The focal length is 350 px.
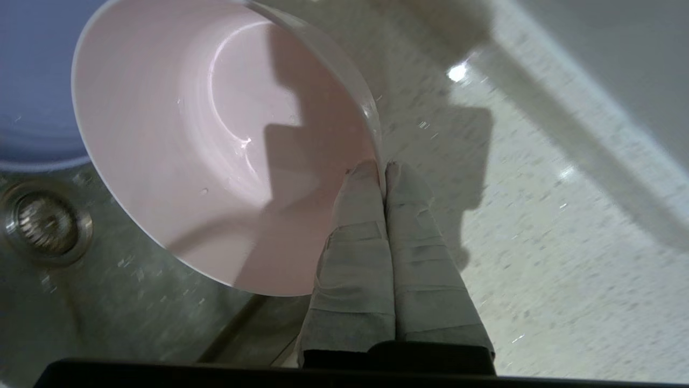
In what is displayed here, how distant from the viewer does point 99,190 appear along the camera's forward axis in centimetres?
44.0

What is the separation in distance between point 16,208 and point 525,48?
59.6cm

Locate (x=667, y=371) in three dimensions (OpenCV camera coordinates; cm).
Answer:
(20.6, 11.2, 21.8)

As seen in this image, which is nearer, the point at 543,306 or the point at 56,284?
the point at 543,306

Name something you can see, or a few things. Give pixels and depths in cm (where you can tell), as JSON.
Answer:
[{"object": "white speckled counter", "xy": [538, 242], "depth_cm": 21.5}, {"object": "sink", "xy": [64, 302], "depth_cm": 47.2}, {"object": "pale pink bowl", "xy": [204, 139]}, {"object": "lavender plate", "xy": [33, 80]}]

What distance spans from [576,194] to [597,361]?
0.111 meters

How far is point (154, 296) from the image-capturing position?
0.464m

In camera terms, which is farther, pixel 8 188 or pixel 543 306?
pixel 8 188

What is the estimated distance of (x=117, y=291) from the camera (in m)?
0.467

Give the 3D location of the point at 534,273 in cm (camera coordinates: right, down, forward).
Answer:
(12.0, 4.9, 21.8)

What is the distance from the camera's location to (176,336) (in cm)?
46.7

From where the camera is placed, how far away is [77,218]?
1.474ft

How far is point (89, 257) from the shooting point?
46.0 centimetres

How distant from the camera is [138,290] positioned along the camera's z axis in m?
0.465

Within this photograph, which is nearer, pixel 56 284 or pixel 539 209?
pixel 539 209

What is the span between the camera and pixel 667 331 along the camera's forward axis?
0.218 m

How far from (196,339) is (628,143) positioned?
499mm

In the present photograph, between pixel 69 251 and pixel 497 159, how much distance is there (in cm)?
53.4
